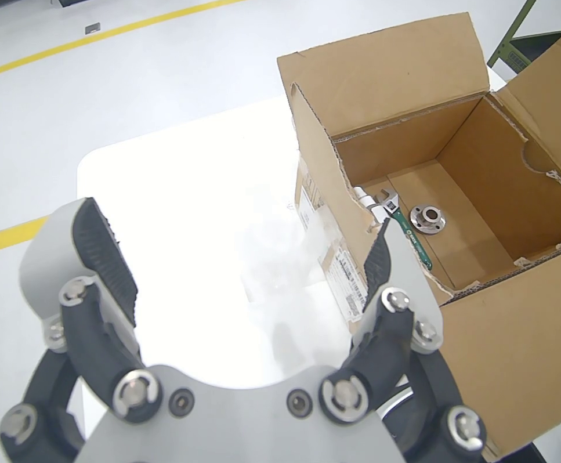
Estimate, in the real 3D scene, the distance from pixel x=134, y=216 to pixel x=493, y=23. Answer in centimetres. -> 249.2 centimetres
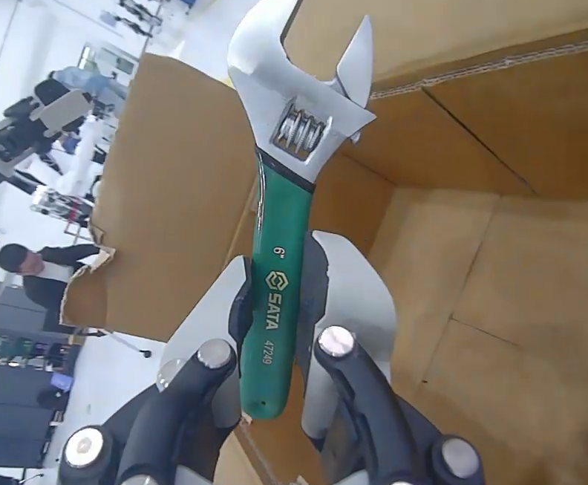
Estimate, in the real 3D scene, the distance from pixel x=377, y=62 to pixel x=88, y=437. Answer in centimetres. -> 20.7 centimetres
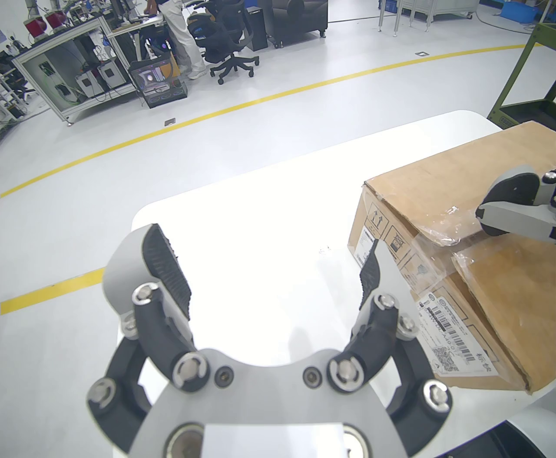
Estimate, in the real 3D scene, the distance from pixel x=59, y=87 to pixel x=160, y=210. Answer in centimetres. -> 332.4 centimetres
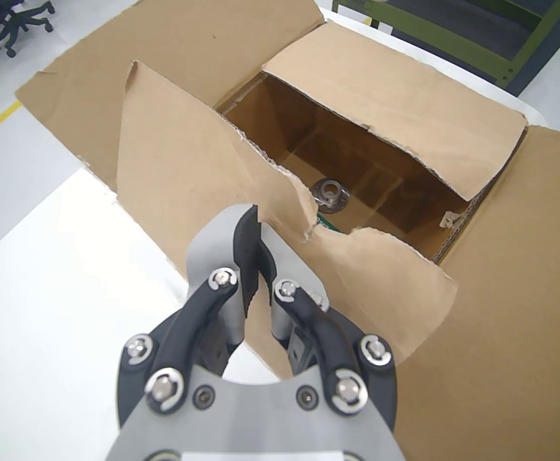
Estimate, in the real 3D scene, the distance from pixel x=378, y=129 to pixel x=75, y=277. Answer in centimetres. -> 46.2 centimetres
